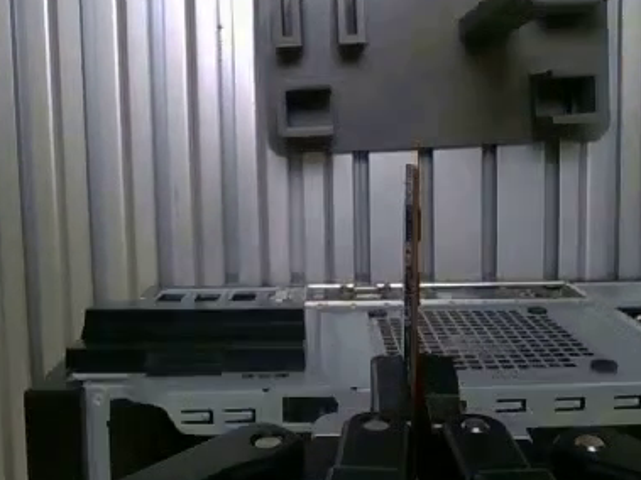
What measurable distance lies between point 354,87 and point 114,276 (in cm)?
18.2

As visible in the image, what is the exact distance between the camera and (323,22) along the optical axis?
379 mm

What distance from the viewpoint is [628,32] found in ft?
1.266

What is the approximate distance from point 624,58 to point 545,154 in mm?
76

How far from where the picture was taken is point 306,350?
0.872 feet

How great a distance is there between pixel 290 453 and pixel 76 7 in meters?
0.349

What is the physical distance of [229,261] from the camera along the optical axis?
1.336 feet

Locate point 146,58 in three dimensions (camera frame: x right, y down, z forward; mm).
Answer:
(-101, -106, 389)

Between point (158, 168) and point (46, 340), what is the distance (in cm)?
12.5

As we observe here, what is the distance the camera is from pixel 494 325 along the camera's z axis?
31.5cm

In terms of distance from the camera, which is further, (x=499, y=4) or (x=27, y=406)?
(x=499, y=4)

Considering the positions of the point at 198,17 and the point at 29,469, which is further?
the point at 198,17

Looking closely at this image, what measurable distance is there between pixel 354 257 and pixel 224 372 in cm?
16.6

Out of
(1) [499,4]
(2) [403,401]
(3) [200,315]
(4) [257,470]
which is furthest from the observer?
(1) [499,4]

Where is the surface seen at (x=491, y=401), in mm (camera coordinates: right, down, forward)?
(62, 59, 243)

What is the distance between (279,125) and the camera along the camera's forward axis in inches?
14.01

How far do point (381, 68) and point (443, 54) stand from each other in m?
0.038

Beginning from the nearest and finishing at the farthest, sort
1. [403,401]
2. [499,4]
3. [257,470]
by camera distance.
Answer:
[257,470]
[403,401]
[499,4]

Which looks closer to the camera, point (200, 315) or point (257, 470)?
point (257, 470)

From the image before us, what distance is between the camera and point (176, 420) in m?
0.243

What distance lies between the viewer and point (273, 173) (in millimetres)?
399

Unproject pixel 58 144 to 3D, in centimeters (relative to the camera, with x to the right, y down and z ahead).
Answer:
(-15.3, -5.6, 39.7)

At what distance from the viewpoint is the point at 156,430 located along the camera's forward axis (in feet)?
0.819
